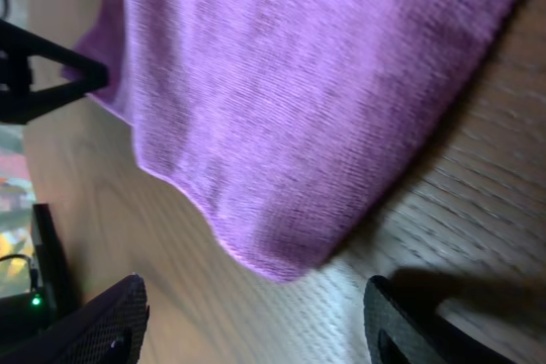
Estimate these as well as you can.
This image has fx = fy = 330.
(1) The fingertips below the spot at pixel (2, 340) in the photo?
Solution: no
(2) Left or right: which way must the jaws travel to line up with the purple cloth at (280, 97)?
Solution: right
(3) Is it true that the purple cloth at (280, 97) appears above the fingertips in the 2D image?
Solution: yes
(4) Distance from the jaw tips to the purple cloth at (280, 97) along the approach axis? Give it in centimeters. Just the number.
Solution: 5.2
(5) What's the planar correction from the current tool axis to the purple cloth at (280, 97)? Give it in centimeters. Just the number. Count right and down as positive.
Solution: (1.0, -4.8)
